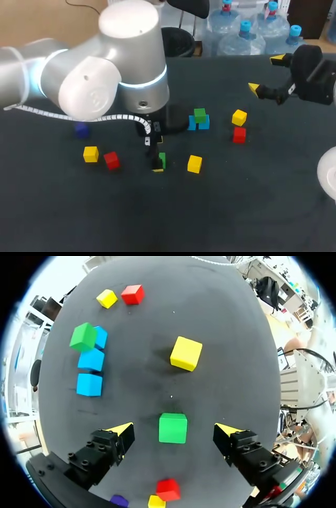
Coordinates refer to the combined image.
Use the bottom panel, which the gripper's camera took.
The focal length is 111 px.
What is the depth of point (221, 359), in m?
0.150
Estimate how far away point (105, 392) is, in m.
0.146
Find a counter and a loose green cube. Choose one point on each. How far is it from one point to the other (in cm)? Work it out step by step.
Counter: pixel (231, 346), depth ~ 15.1 cm
Loose green cube: pixel (172, 428), depth ~ 11.3 cm
Gap across the image ~ 14.4 cm
Depth gap = 15.1 - 11.3 = 3.8 cm
Total distance = sqrt(gap across the image**2 + depth gap**2) = sqrt(14.4**2 + 3.8**2) = 14.9 cm
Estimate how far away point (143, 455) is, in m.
0.139
